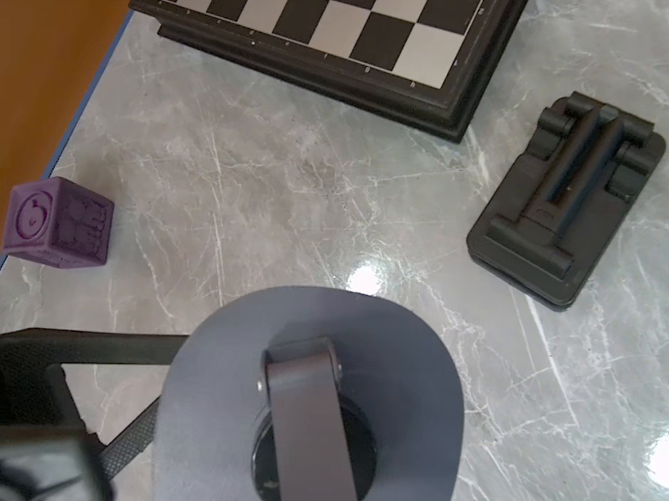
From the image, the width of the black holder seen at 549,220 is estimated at 2.7 in.
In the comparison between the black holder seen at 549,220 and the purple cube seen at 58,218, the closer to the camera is the black holder.
